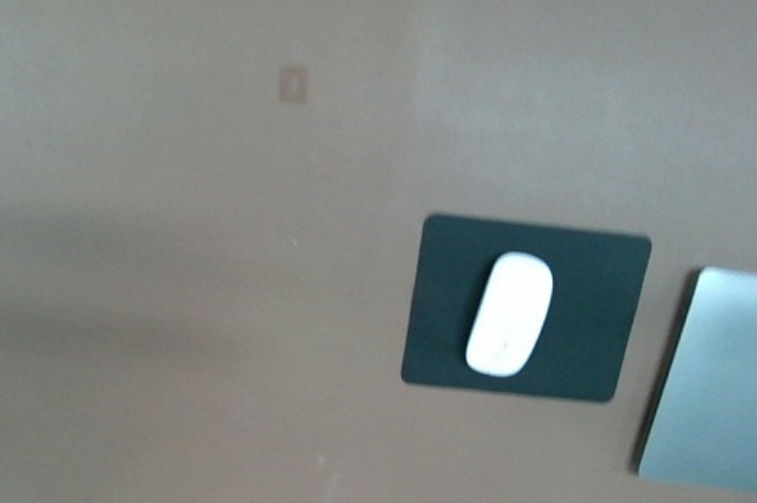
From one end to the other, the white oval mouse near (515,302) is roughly five inches.
